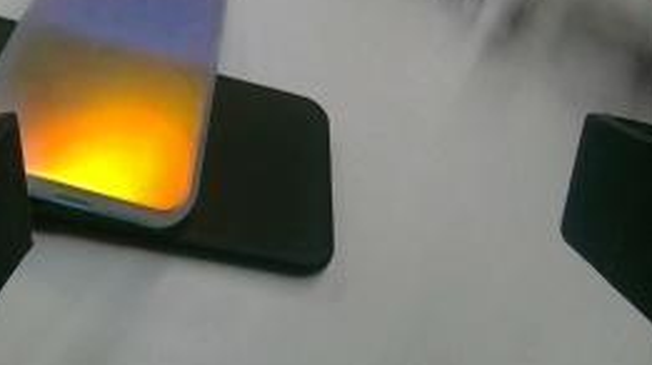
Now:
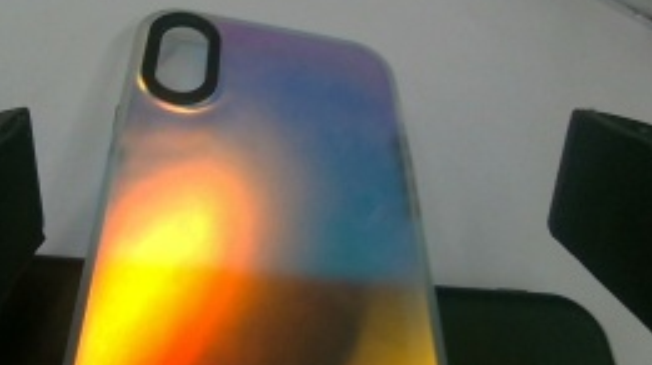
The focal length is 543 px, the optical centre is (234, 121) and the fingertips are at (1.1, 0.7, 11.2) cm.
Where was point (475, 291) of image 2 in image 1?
[251, 82]
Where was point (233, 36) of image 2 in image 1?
out of view
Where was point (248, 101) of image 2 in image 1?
out of view
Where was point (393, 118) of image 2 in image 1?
out of view
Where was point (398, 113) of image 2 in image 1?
out of view
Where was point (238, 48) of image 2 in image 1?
out of view
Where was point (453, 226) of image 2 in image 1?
[257, 63]
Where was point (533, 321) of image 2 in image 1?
[285, 108]
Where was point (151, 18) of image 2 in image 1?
out of view
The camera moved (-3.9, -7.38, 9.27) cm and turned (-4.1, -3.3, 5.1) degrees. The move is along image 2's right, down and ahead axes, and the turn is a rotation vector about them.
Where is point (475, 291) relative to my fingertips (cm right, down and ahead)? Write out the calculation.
Same point in image 1: (251, 82)
Lens distortion: small
Corrected for the turn = (251, 82) rotated by (4.1, 3.3, -5.1) degrees = (277, 40)
Disparity in y = 40 − 291 = -251 px
Pixels from centre = 40 − 121 = -81 px
Depth = (focal length × move down − pixels from centre × move ahead) ÷ disparity = (543 × (-7.38) − (-81) × 9.27) ÷ (-251) = (-4007.34 − (-750.87)) ÷ (-251) = -3256.47 ÷ (-251) = 13.0 cm
Right of the camera = (x − centre x) × depth ÷ focal length = (475 − 234) × 13.0 ÷ 543 = 5.8 cm
Down from the camera = (y − centre y) × depth ÷ focal length = (291 − 121) × 13.0 ÷ 543 = 4.1 cm
Offset = (right, down, depth) − fingertips = (5.8, 4.1, 13.0) − (1.1, 0.7, 11.2) = (4.7, 3.4, 1.8) cm
Between the fingers? no
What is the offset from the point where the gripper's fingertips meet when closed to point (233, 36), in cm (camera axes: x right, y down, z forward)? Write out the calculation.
Same point in image 1: out of view, so can't triangulate
Depth by eye ≈ 14.5 cm
Right of the camera = (x − centre x) × depth ÷ focal length = (233 − 234) × 14.5 ÷ 543 = 0.0 cm
Down from the camera = (y − centre y) × depth ÷ focal length = (36 − 121) × 14.5 ÷ 543 = -2.3 cm
Offset = (right, down, depth) − fingertips = (0.0, -2.3, 14.5) − (1.1, 0.7, 11.2) = (-1.1, -3.0, 3.3) cm
Between the fingers? no
